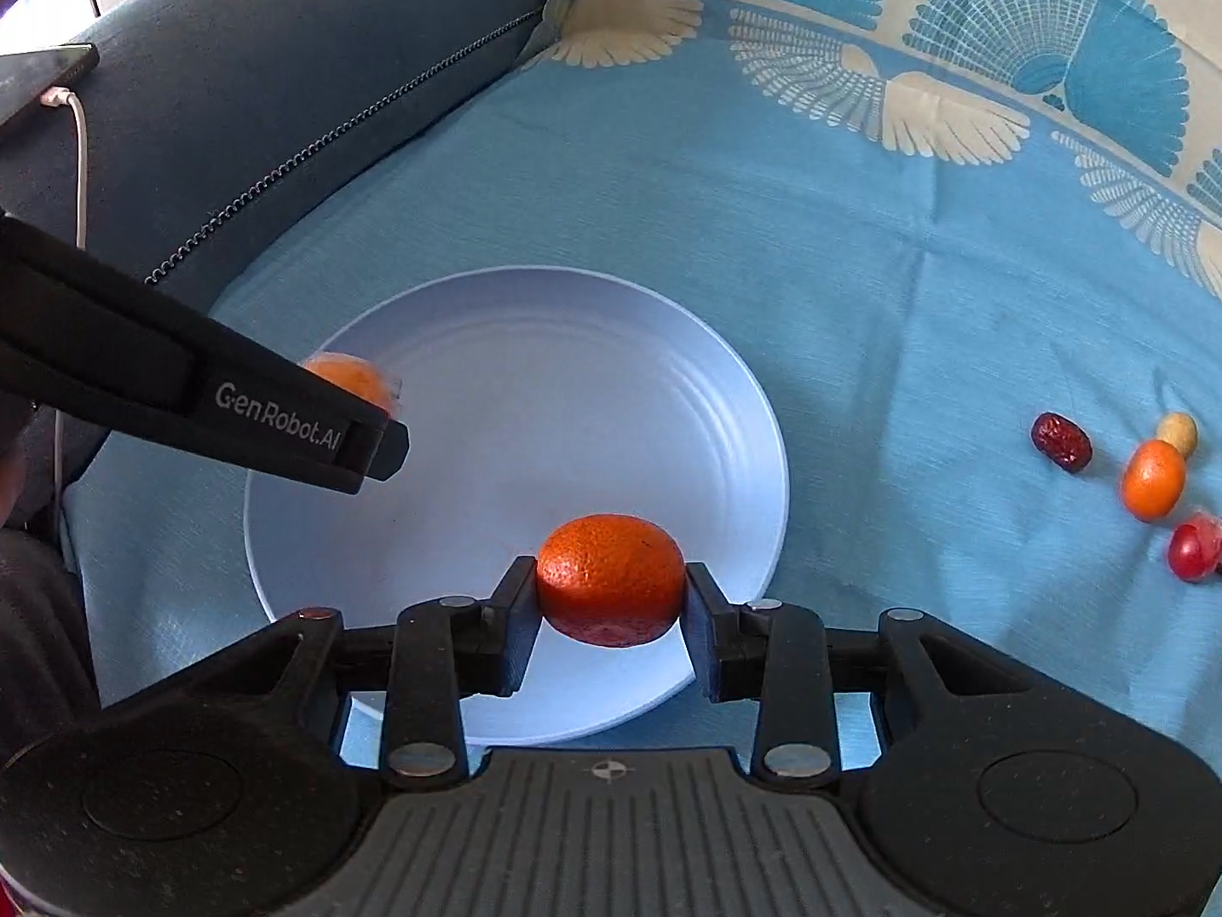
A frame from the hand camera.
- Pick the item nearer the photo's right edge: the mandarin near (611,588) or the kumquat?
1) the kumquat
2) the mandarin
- 1
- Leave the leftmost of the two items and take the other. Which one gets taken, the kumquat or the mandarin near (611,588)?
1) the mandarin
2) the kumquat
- 2
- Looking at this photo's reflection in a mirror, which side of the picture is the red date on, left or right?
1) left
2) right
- 1
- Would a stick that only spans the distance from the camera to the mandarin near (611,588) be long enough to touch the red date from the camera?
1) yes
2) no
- 2
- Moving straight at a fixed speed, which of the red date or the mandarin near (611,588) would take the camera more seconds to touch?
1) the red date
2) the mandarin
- 1
